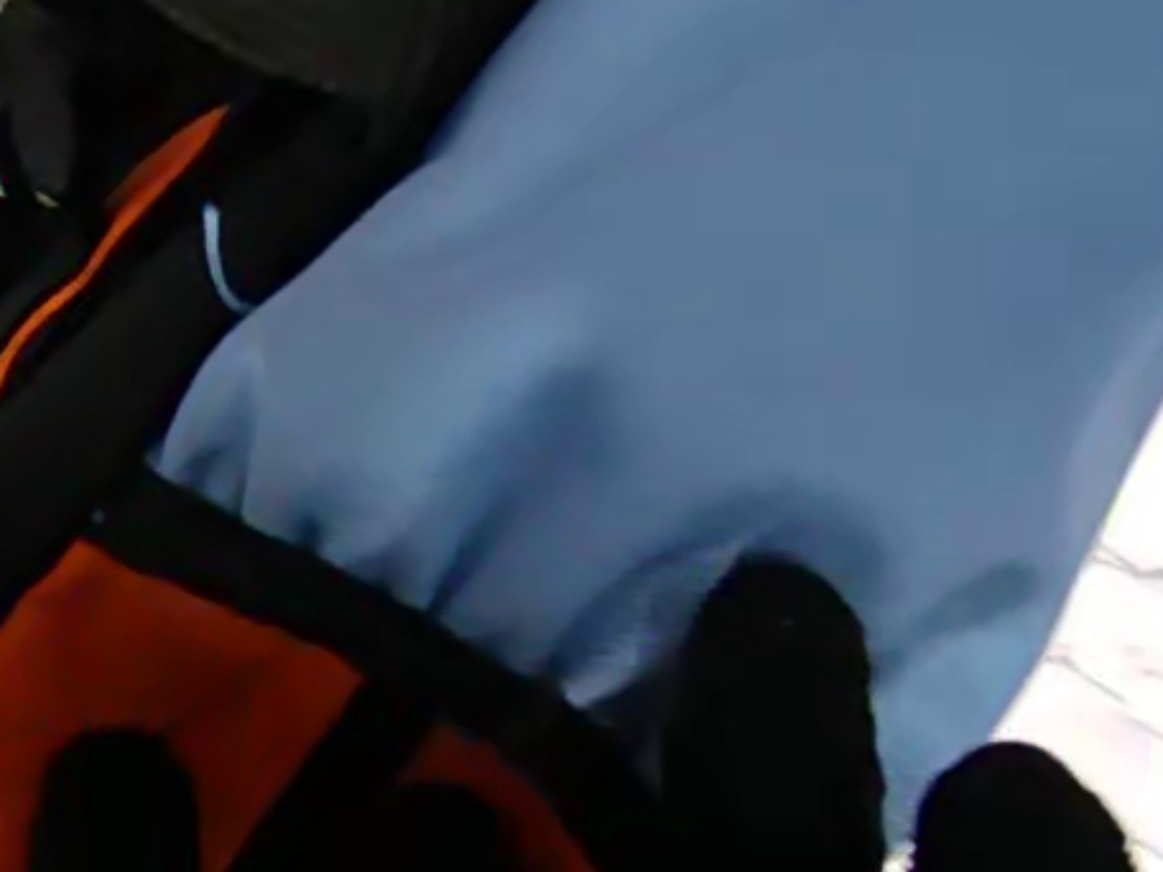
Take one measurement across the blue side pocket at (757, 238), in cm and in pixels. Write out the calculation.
Real span ≈ 7.5 cm
Opposite edges: (507, 44), (1107, 510)
Span in the image = √((1107 - 507)² + (510 - 44)²) = 760 px
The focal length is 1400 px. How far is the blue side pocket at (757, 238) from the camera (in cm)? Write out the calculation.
Distance from the camera = focal length · real span / span in the image = 1400 · 7.5 / 760 = 13.8 cm
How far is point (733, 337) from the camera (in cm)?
12.7
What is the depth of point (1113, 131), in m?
0.131
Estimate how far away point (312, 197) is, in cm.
13.5
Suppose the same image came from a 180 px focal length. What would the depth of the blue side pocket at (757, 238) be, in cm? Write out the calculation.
Distance from the camera = focal length · real span / span in the image = 180 · 7.5 / 760 = 1.8 cm
